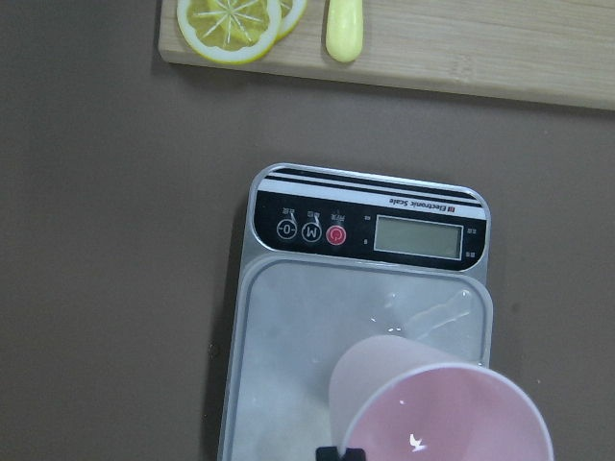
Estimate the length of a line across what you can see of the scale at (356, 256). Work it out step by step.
Actual size ≈ 14.3 cm
Edge pixels: (237, 310), (490, 340)
Size in the image = √((490 - 237)² + (340 - 310)²) = 255 px
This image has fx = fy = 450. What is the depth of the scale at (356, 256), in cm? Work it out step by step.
Distance = focal length · actual size / size in the image = 450 · 14.3 / 255 = 25.2 cm
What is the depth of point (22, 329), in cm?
25.8
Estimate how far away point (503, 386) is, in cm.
19.7
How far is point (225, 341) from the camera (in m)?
0.271
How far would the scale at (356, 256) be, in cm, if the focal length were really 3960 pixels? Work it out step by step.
Distance = focal length · actual size / size in the image = 3960 · 14.3 / 255 = 222.1 cm
